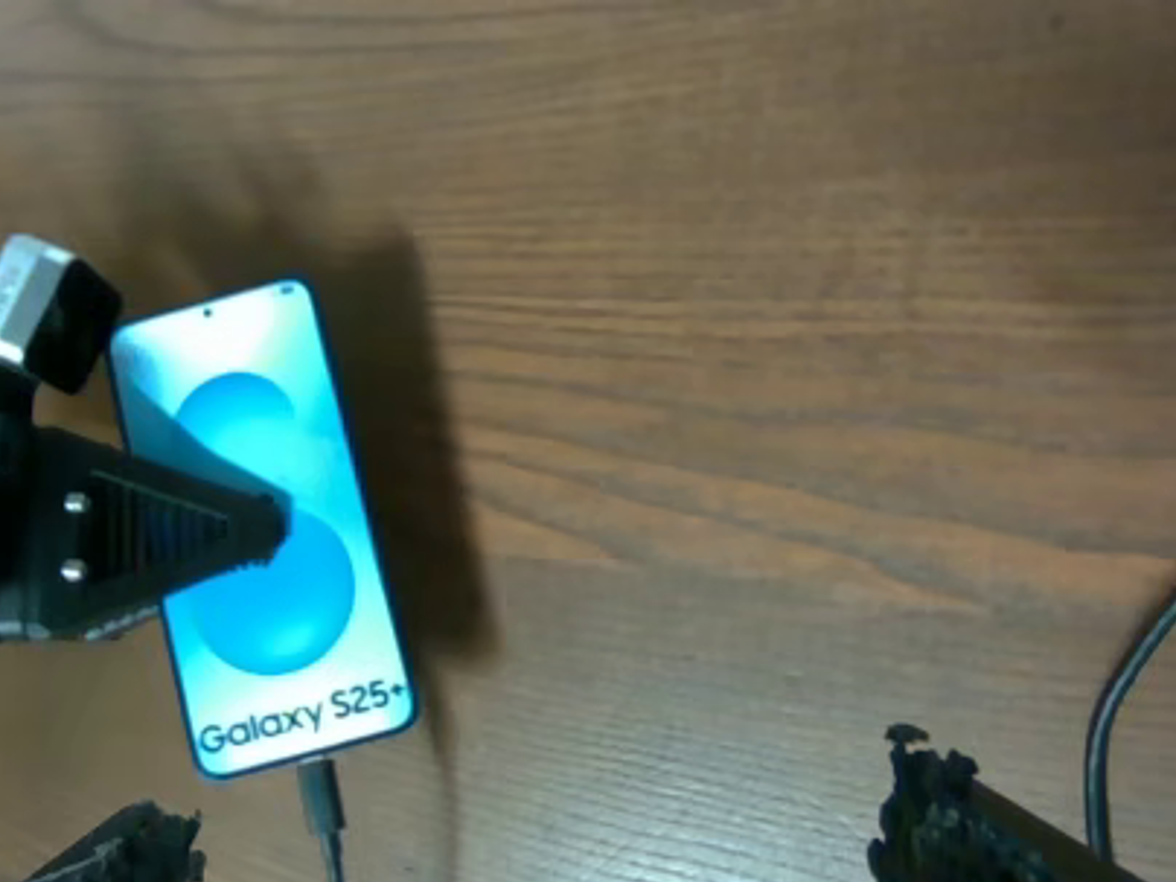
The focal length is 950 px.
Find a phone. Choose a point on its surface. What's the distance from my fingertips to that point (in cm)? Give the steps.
Where the fingertips would meet: at (495, 866), depth ≈ 9.5 cm
Phone: at (295, 688), depth ≈ 29.5 cm
Forward = object depth - fingertip depth = 29.5 - 9.5 = 20.0 cm
Right of the fingertips ≈ -6.3 cm
Down from the fingertips ≈ 1.8 cm
Straight-line distance = sqrt(forward^2 + right^2 + down^2) = sqrt(20.0^2 + (-6.3)^2 + 1.8^2) = 21.0 cm
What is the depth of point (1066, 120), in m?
0.26
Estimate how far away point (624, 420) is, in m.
0.32
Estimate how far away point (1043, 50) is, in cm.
26.7
